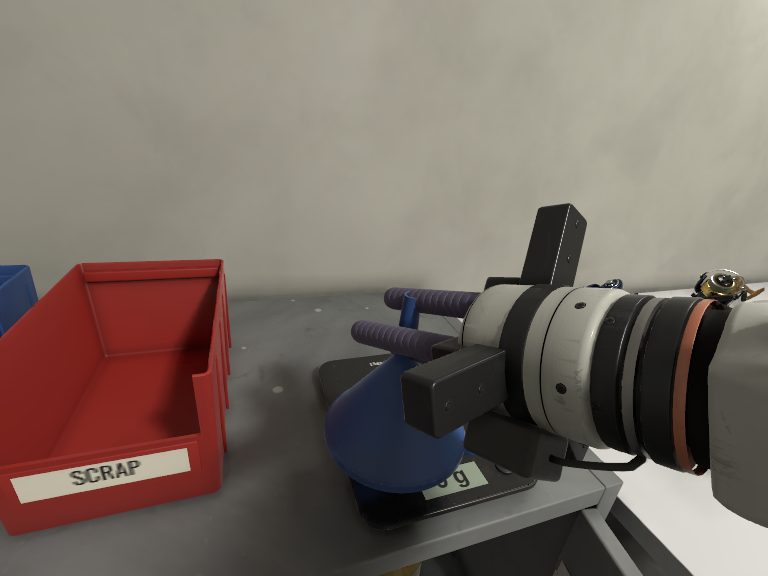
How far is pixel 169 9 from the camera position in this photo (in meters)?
0.46

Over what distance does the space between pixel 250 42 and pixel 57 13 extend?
20.9 cm

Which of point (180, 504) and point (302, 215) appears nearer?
point (180, 504)

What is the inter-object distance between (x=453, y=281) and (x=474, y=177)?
20.8cm

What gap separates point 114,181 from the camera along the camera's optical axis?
0.52 metres

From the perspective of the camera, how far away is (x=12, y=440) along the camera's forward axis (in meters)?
0.28

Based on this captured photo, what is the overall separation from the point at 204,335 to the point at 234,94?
1.087ft

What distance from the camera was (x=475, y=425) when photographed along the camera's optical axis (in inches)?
7.13

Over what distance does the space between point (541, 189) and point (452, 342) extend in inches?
26.10

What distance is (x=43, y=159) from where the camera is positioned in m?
0.48

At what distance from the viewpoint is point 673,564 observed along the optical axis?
14.00 inches

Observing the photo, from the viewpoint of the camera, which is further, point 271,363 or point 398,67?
point 398,67

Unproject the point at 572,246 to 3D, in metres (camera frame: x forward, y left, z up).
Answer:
(0.196, -0.098, 0.022)

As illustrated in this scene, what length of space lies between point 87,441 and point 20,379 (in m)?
0.09

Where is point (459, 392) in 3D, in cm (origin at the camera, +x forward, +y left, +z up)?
(14.5, -2.9, -4.0)

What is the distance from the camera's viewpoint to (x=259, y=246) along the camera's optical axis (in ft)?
2.03

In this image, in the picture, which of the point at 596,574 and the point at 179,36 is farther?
the point at 179,36

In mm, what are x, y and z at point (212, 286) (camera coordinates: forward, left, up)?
(472, 214, 2)

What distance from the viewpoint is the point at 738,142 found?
87.6 cm

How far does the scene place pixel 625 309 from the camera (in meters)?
0.14

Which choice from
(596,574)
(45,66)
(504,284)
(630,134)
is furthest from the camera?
(630,134)

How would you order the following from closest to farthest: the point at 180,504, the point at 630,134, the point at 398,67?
the point at 180,504 → the point at 398,67 → the point at 630,134

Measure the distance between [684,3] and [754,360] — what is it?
90.8cm
